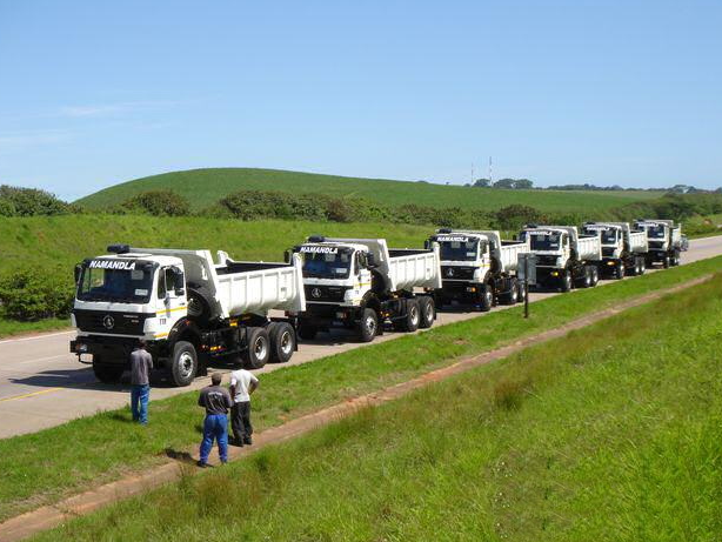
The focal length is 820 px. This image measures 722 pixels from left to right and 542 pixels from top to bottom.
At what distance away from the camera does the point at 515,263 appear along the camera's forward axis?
3252cm

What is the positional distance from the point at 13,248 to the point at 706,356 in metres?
37.9

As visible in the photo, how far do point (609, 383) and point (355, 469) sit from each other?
164 inches

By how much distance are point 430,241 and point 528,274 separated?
12.8 feet

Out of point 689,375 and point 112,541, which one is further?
point 689,375

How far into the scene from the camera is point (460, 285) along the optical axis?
29.5 metres

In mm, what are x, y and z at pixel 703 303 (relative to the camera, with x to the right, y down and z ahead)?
(9608, 923, 23045)

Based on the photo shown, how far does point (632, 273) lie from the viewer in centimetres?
4495

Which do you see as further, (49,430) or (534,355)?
(534,355)

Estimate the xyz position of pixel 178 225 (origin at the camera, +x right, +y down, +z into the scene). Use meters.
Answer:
(-11.93, -2.99, 53.55)

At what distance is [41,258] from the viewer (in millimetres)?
42202

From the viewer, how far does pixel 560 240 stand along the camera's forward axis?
3618cm

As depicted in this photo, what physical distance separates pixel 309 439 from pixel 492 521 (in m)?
5.64

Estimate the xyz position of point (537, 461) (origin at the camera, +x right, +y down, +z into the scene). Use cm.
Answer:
(186, 200, 863)

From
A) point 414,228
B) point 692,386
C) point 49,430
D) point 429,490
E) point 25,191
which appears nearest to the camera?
point 429,490

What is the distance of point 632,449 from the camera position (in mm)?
8058

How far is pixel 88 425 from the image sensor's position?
13.5 m

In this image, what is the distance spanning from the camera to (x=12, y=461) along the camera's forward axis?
38.7 ft

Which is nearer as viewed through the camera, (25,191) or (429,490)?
(429,490)

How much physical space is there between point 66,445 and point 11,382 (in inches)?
241

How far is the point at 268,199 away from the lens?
247 feet

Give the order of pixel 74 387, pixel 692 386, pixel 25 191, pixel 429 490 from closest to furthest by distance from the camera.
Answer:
pixel 429 490, pixel 692 386, pixel 74 387, pixel 25 191

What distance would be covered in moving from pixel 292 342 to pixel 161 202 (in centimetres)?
4661
